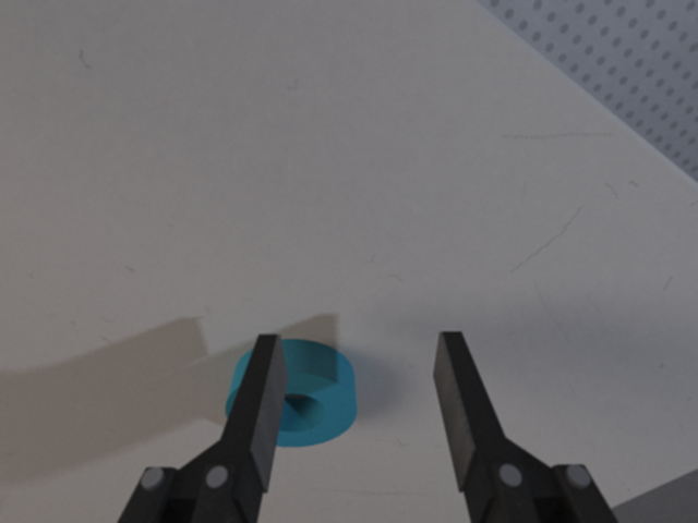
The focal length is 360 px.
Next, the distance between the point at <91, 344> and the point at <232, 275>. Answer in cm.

Approximately 8.0cm

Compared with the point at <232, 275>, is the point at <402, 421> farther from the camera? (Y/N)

Y

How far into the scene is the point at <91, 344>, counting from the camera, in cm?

Approximately 16.6cm

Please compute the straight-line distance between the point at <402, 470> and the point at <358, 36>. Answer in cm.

Approximately 25.8cm

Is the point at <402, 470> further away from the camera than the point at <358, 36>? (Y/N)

Y

